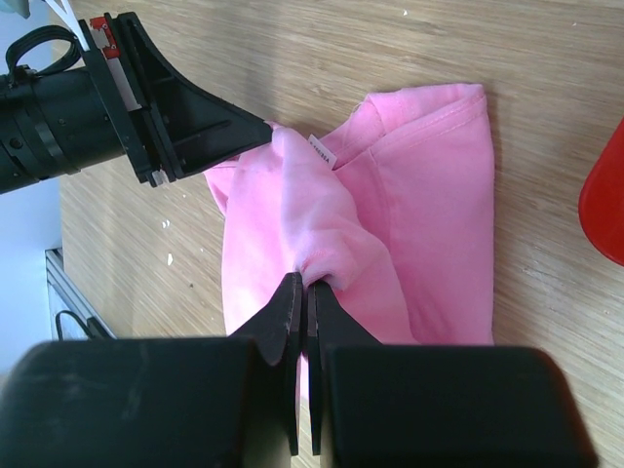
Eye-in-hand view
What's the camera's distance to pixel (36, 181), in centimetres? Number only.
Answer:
22.8
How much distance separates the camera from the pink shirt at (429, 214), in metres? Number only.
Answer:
0.219
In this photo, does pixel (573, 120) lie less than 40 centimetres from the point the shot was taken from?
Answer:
yes
